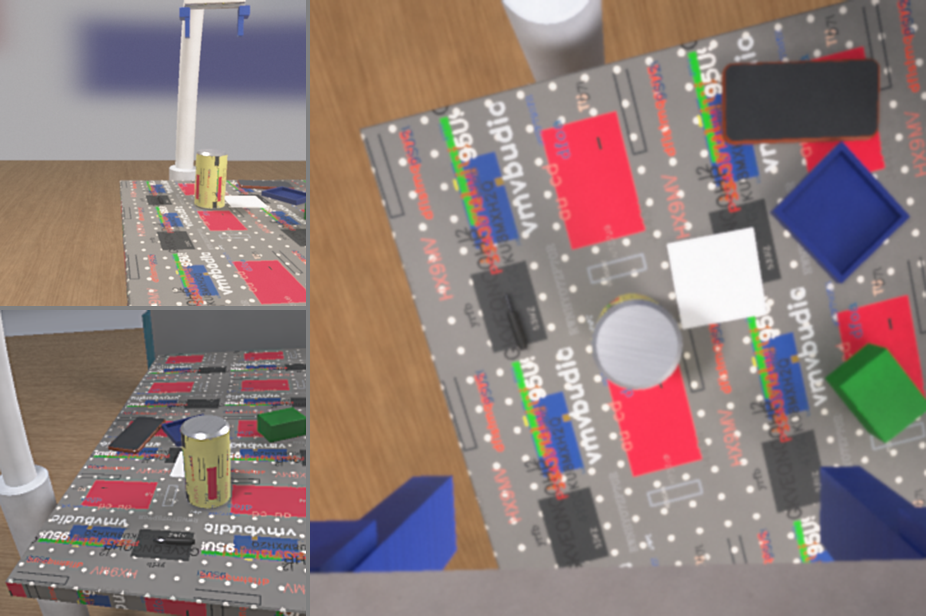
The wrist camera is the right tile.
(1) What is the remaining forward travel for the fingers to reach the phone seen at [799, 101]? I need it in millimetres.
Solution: 342 mm
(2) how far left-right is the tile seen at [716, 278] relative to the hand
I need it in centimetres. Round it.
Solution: 8 cm right
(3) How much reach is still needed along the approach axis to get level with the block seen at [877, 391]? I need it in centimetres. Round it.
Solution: 33 cm
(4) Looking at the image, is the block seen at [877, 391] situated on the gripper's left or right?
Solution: right
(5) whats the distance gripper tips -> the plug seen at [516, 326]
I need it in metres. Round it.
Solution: 0.36 m
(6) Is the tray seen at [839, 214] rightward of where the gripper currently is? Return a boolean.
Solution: true
